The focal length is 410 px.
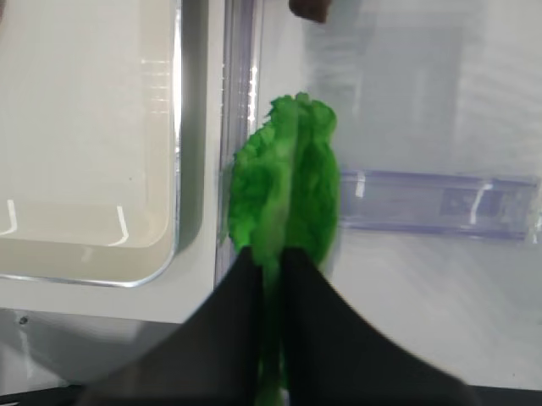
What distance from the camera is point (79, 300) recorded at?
24.0 centimetres

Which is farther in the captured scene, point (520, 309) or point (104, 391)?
point (520, 309)

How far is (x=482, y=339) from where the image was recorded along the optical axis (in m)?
0.247

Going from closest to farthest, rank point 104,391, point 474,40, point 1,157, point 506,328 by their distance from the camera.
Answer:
point 104,391
point 474,40
point 1,157
point 506,328

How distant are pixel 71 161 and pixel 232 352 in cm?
18.9

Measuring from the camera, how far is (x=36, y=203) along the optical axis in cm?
22.8

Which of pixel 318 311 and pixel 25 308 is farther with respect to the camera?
pixel 25 308

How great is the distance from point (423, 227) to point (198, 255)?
0.410ft

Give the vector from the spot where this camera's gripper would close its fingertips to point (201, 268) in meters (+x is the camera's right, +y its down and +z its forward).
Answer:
(-0.040, 0.019, 0.111)

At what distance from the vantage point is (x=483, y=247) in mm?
228

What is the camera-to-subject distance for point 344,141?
0.215 metres

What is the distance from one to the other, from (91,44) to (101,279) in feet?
0.385

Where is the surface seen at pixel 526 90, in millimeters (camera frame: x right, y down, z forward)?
(123, -49, 203)

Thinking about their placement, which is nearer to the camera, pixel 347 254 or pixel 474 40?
pixel 474 40

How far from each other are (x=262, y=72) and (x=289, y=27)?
0.024m

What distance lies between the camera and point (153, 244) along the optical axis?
0.757ft

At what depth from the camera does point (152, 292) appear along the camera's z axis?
9.41 inches

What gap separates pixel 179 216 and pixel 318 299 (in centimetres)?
14.2

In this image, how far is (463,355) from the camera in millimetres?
250

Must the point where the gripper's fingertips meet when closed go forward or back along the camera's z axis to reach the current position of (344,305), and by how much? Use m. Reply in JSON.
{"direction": "back", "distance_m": 0.037}

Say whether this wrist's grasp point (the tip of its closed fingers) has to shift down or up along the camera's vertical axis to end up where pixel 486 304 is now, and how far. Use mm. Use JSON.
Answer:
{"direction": "down", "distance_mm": 40}

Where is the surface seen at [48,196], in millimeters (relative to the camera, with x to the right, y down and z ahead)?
(-123, 3, 227)

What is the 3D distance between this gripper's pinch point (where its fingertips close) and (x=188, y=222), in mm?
113

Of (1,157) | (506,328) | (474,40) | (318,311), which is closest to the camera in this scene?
(318,311)

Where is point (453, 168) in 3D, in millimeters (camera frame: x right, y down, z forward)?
(93, -11, 216)

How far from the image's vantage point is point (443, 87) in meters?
0.205

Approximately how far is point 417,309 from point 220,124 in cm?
15.4
